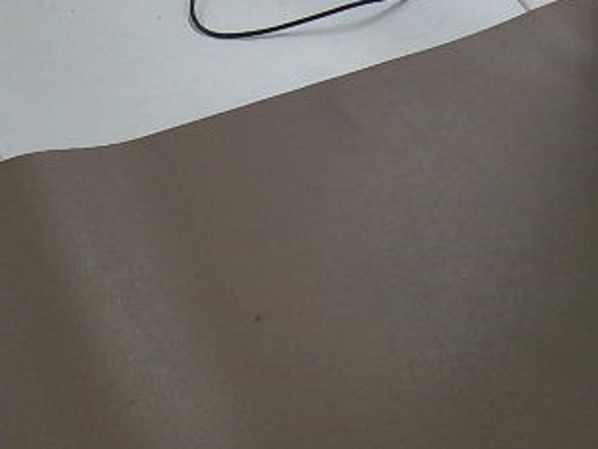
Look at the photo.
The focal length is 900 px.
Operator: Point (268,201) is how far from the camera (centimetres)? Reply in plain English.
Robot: I'd estimate 40.7 cm.
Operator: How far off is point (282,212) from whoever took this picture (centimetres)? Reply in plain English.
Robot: 40.3 cm or so.
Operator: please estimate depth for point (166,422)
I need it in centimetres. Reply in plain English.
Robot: Its depth is about 34.2 cm.
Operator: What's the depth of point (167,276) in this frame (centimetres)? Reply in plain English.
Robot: Looks like 38.4 cm.
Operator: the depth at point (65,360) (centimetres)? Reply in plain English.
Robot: The depth is 36.0 cm.
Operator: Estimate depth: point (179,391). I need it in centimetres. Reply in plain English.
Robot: About 35.0 cm from the camera.
